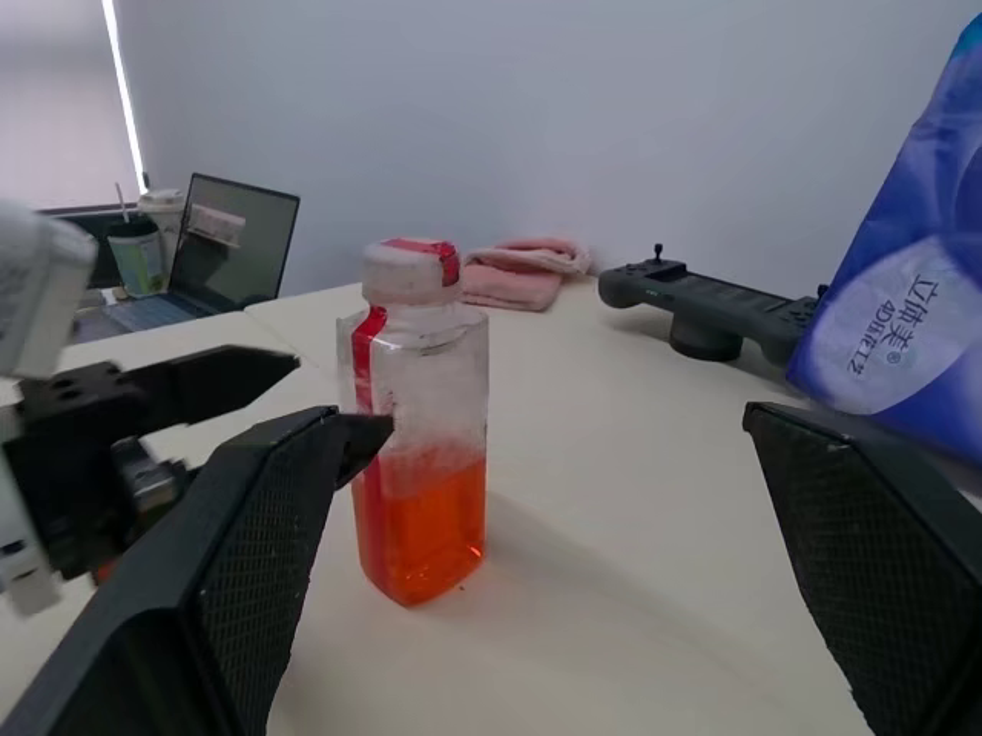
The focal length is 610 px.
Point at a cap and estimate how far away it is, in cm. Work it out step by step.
Position in the image: (407, 269)
Edge pixels: (364, 271), (459, 271)
Apparent size = 459 - 364 = 95 px
Actual size ≈ 3.5 cm
Depth = focal length · actual size / apparent size = 610 · 3.5 / 95 = 22.5 cm
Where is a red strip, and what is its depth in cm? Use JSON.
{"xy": [362, 336], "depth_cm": 22.1}
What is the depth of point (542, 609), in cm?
26.5
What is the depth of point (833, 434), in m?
0.080
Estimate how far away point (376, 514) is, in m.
0.249
